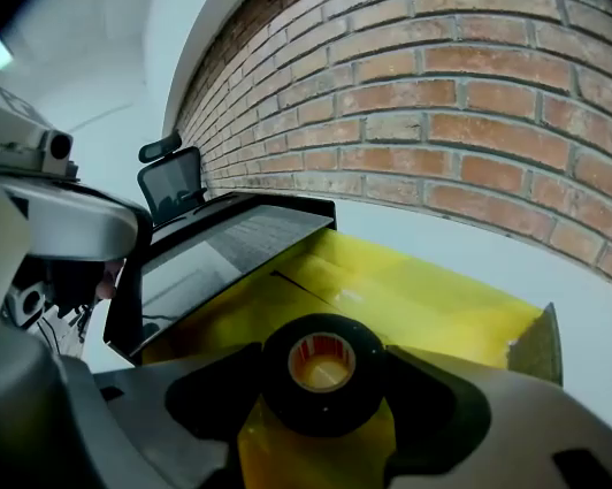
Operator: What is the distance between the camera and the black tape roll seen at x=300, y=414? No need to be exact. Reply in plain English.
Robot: By my estimate, the black tape roll seen at x=300, y=414 is 67 millimetres from the camera.
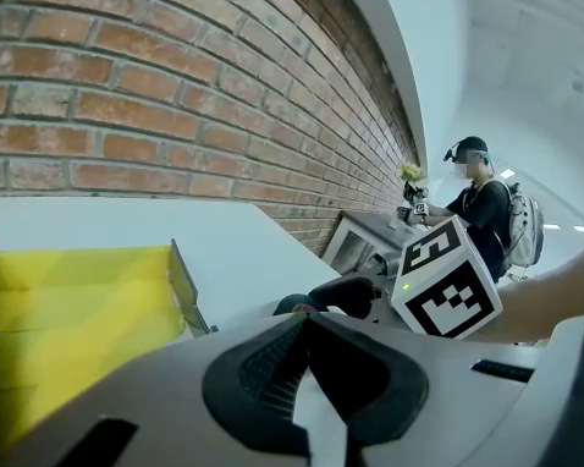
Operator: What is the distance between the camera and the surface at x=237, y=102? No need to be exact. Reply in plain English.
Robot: By my estimate, the surface at x=237, y=102 is 337 millimetres from the camera.
